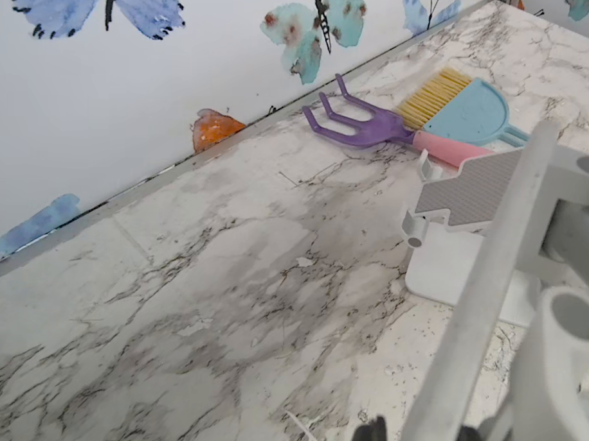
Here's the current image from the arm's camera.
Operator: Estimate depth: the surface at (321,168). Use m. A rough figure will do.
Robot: 0.41 m.
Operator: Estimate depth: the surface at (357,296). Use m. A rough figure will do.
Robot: 0.32 m.
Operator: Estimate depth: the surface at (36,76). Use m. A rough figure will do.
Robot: 0.36 m.
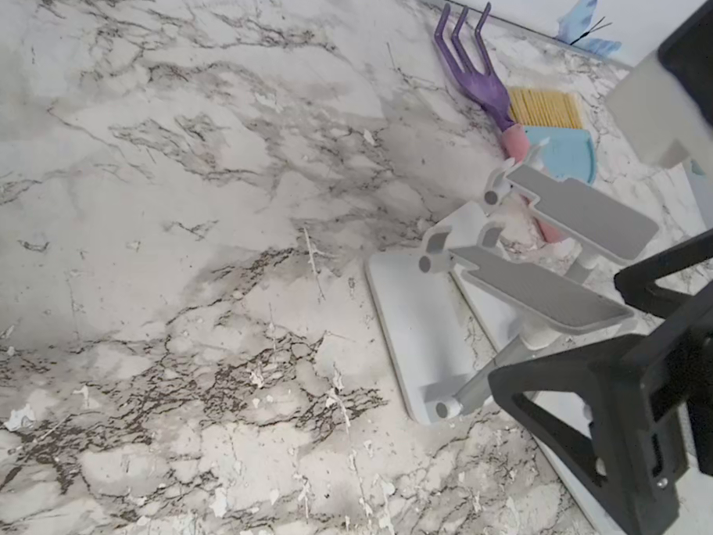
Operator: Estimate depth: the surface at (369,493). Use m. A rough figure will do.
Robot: 0.30 m.
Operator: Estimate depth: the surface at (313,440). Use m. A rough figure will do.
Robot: 0.29 m.
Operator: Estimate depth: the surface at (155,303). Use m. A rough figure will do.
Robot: 0.26 m.
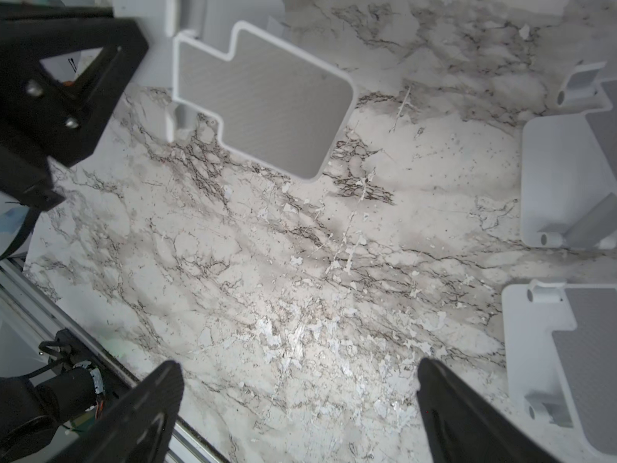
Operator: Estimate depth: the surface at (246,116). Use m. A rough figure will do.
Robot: 0.13 m.
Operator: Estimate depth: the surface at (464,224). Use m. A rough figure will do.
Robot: 0.27 m.
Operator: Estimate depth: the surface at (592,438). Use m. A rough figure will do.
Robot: 0.17 m.
